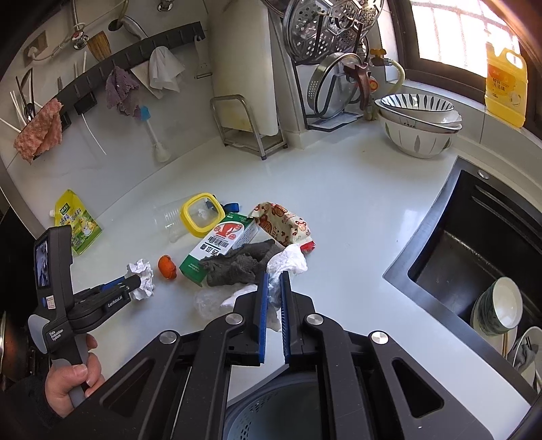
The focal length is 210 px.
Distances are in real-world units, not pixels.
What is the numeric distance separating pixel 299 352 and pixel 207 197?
0.311m

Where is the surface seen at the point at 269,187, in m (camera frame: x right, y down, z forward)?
(-0.004, -0.084, 0.397)

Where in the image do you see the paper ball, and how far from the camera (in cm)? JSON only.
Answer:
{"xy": [142, 272], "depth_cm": 24.9}

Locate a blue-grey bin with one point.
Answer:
[274, 413]

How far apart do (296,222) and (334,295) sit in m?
0.098

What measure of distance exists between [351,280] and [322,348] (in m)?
0.187

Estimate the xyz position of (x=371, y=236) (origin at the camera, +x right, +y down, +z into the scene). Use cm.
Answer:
(13.8, 0.8, 26.6)

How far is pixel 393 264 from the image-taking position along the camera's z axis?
0.755ft

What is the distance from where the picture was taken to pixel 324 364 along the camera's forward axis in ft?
0.180

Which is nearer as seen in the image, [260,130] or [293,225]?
[293,225]

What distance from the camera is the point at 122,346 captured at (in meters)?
0.221

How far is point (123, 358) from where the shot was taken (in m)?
0.207

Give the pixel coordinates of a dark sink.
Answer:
[474, 250]

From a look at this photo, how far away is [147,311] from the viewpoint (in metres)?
0.261

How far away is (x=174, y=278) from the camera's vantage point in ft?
0.968

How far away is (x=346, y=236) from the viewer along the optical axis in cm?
27.8

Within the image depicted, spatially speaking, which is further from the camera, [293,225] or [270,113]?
[270,113]

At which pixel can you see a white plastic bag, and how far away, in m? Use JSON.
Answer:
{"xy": [288, 261], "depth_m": 0.138}

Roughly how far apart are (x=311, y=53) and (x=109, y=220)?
698mm

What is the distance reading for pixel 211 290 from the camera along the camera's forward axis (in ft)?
0.729

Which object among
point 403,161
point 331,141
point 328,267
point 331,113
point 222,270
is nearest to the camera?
point 222,270
